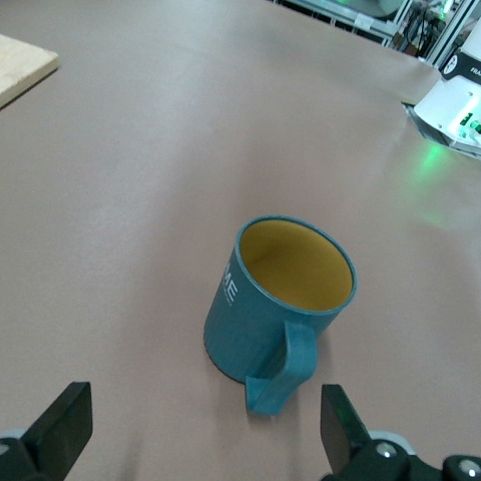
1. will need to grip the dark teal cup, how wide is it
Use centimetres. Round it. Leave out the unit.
7
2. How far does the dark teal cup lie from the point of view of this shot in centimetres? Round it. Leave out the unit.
29
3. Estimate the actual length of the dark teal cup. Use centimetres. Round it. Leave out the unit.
12
